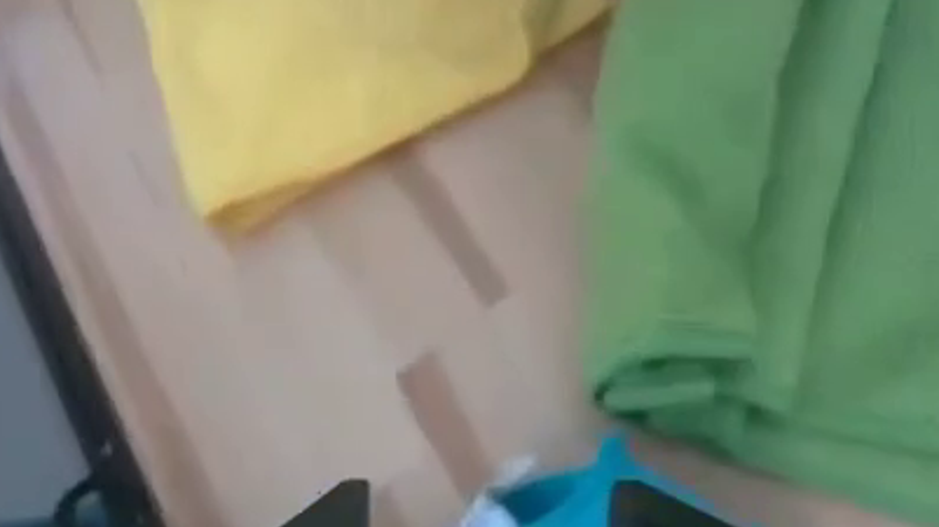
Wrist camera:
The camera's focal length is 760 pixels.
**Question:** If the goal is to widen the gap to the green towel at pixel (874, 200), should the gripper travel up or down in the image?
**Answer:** down

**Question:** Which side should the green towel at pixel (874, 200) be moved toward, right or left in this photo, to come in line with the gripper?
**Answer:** left

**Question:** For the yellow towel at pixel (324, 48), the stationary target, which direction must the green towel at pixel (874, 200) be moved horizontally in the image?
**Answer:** left

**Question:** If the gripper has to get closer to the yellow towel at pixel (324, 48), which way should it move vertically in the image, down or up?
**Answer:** up

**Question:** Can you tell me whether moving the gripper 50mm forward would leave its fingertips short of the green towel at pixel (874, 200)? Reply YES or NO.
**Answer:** YES

